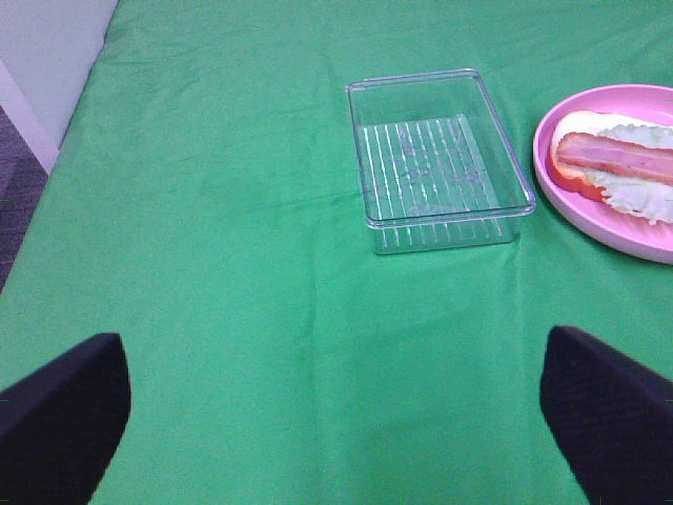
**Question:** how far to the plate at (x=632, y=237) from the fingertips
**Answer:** 0.367 m

